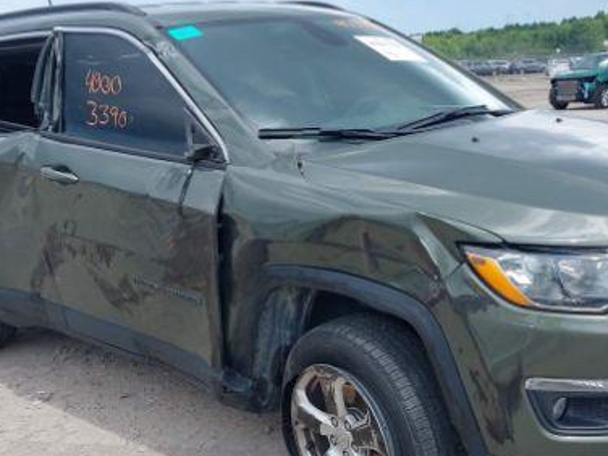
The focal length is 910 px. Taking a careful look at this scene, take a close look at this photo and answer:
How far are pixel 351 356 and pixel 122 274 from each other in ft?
4.22

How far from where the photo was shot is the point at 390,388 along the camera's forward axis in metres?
2.90

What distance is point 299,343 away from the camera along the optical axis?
10.6ft

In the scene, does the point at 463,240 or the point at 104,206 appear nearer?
the point at 463,240

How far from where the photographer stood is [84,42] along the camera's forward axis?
4.23 m

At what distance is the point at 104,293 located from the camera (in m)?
4.01

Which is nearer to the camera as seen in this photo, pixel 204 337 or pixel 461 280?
pixel 461 280

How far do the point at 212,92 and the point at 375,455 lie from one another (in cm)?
152

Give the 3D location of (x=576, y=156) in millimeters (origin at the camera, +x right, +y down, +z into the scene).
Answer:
(973, -258, 3206)

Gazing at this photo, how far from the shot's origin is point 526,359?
2611mm

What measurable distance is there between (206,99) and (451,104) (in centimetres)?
113

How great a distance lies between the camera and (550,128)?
12.2 ft

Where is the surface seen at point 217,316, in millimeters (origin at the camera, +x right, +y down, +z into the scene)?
(-328, 336, 3474)

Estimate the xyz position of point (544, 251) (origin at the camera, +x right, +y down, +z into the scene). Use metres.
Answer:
(0.71, 0.07, 2.65)

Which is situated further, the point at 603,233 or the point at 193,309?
the point at 193,309

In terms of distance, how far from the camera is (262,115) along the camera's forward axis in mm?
3576

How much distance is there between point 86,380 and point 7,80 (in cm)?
163

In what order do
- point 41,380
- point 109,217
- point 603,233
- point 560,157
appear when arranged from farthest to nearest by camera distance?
point 41,380 > point 109,217 > point 560,157 > point 603,233

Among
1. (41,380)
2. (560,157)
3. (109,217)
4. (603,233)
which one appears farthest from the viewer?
(41,380)

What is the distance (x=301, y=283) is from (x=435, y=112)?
1.15m

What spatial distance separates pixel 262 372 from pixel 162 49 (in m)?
1.38

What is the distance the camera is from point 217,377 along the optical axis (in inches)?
140

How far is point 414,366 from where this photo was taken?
2.94 m
